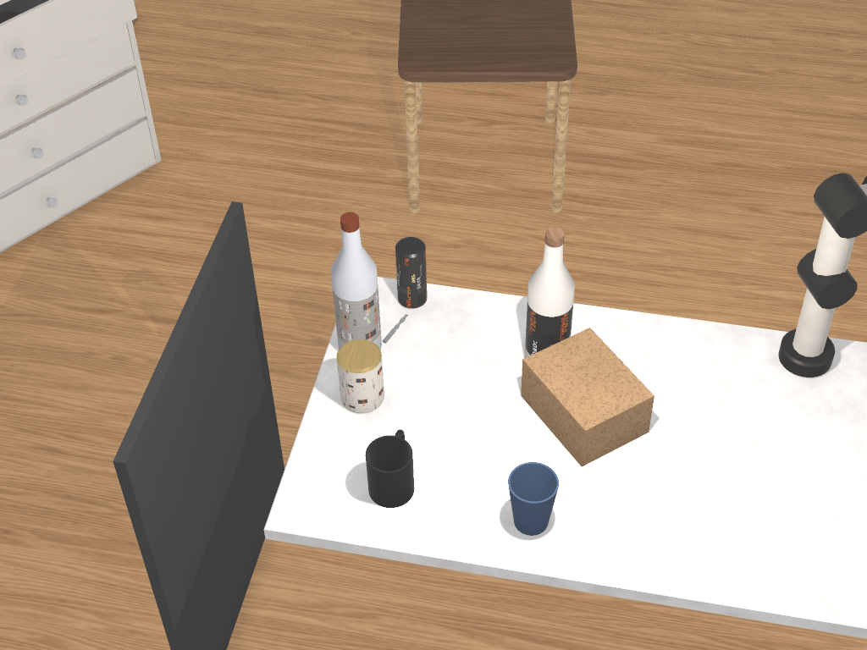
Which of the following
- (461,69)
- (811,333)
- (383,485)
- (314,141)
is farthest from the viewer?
(314,141)

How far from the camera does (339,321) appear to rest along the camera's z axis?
7.619 ft

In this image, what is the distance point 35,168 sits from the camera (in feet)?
11.507

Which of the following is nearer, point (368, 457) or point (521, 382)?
point (368, 457)

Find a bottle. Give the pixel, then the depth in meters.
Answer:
[549, 297], 2.209 meters

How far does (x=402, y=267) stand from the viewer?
2.388m

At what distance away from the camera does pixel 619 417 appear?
2177 millimetres

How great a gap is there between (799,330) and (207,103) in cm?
222.9

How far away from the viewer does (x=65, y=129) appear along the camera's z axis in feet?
11.521

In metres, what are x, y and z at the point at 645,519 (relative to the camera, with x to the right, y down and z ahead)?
(0.332, 0.304, 2.143)

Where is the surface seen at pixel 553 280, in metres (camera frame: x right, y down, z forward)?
(0.192, -0.071, 2.197)

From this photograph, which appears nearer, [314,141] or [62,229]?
[62,229]

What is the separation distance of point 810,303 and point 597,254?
4.354 feet

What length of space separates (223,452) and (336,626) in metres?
0.493

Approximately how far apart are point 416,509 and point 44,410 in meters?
1.380

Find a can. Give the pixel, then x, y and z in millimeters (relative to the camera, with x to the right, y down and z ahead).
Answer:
(361, 376), at (-118, 83, 2226)

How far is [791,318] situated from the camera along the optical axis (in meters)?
3.379

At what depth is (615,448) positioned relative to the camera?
2.237 meters

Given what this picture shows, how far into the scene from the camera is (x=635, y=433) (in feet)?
7.345
